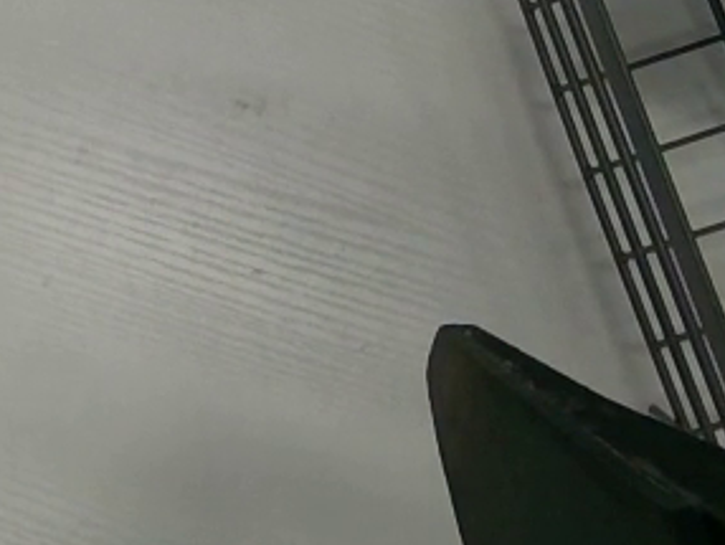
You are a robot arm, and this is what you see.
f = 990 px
How do point [13, 313] and point [614, 538] compare, which is closer to the camera?
=> Point [614, 538], I think.
how far is it point [102, 6] to point [346, 158]
Round it.
=> Roughly 0.11 m in a straight line.
Give me the direct distance from point [614, 538] to point [553, 295]. Round it.
=> That's roughly 0.27 m.
Judging from the image, how far is point [716, 26] from point [13, 313]? Round it.
=> Estimated: 0.27 m.
Please tell me the depth of point [102, 6] as seen from the camera. Round it.
=> 0.35 m or so.
